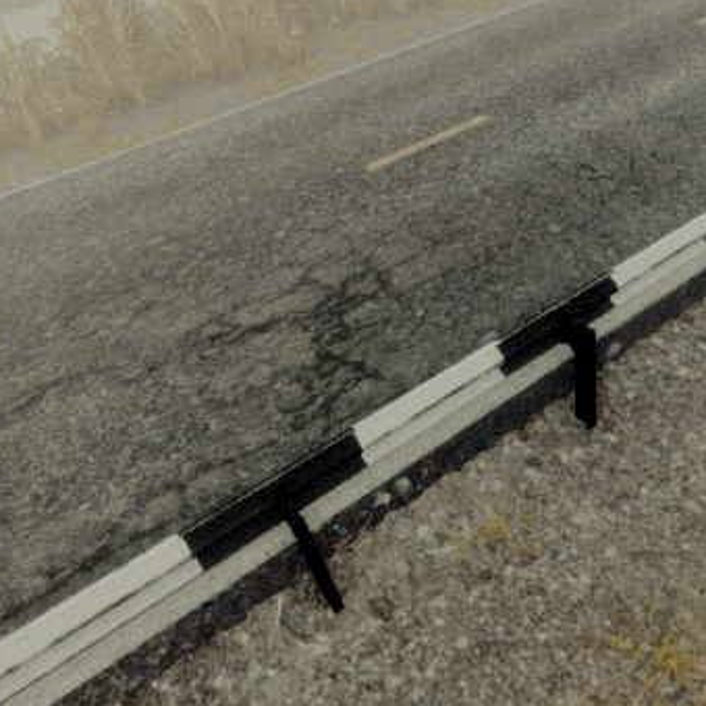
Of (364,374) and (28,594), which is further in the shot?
(364,374)

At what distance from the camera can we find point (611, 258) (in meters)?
5.51

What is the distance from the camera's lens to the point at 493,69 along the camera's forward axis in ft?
30.1

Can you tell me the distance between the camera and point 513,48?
31.8 feet

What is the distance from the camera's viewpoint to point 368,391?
4.98 m

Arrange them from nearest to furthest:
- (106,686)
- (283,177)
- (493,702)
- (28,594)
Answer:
(493,702) → (106,686) → (28,594) → (283,177)

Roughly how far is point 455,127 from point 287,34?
676 cm

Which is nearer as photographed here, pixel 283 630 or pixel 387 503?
pixel 283 630

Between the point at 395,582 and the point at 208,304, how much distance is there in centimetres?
319

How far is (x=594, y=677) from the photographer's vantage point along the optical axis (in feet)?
11.0

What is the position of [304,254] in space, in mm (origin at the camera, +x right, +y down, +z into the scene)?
(-432, -961, 6459)

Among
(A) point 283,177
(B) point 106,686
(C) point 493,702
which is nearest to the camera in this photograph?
(C) point 493,702

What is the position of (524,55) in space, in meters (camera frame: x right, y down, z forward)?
(2.56, -4.44, 9.38)

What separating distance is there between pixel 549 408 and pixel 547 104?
4.88 metres

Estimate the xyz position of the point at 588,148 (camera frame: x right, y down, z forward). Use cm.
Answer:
(260, -225, 689)

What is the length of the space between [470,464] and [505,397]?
563 mm

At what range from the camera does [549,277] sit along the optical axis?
5.49 meters

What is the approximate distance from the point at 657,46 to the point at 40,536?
9.20m

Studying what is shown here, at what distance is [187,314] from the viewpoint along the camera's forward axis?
20.1ft

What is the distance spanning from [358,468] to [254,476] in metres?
1.04

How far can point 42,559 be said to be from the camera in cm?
453

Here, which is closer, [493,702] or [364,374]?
[493,702]

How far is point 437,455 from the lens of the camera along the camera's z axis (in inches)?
176
